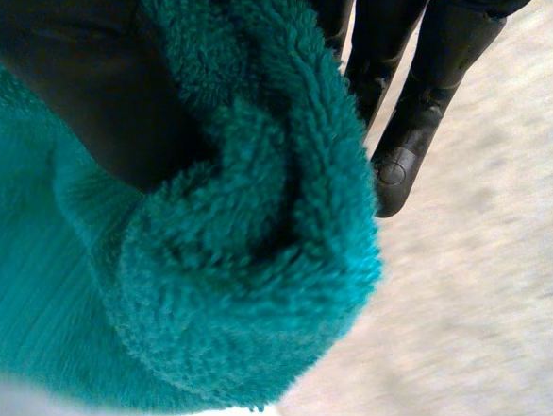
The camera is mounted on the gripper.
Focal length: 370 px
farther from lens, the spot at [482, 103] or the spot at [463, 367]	The spot at [482, 103]
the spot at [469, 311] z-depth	46.4cm
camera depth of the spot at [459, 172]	51.4cm
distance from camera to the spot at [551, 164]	48.4cm
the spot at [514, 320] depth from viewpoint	44.8cm
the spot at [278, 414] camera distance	49.4cm
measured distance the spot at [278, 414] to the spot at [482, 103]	51.4cm
